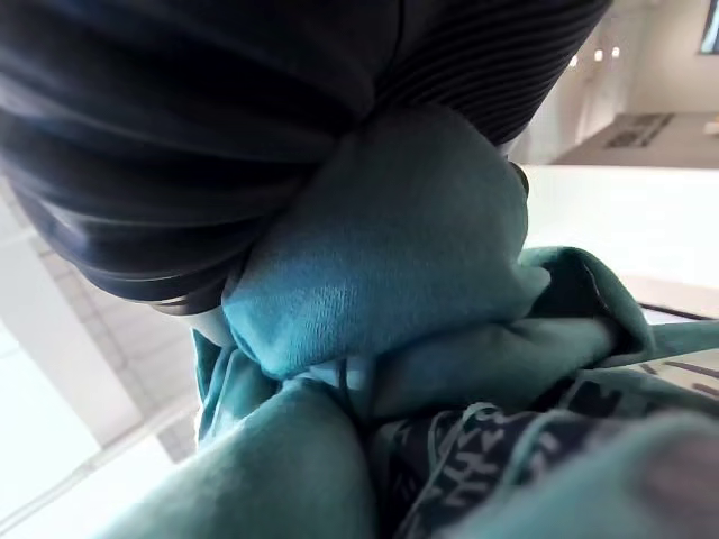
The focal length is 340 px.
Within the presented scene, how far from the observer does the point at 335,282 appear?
0.205 feet

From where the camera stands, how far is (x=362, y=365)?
0.067 metres

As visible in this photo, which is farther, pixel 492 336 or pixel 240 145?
pixel 492 336

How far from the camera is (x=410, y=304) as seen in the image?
0.062m

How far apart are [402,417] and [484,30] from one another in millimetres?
70

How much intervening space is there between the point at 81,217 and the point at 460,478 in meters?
0.070

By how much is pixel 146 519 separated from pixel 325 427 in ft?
0.134

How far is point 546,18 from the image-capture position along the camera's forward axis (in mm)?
72

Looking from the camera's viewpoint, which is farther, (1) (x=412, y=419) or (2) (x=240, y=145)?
(1) (x=412, y=419)

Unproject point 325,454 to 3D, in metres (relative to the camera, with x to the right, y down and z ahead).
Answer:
(-0.005, 0.029, 0.058)

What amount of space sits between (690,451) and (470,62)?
0.072 metres

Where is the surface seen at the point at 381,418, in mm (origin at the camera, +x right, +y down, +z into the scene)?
(6, 27, 69)

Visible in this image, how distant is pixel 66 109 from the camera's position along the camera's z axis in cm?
3.6

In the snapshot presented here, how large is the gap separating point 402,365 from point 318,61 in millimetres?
53

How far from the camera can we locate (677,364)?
0.264ft

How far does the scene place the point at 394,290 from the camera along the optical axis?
2.41 inches

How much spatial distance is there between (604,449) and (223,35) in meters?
0.079

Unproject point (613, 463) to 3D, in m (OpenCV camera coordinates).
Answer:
(0.043, 0.030, 0.056)

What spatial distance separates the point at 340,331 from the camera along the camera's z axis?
0.064 metres

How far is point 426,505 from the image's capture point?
0.186 ft
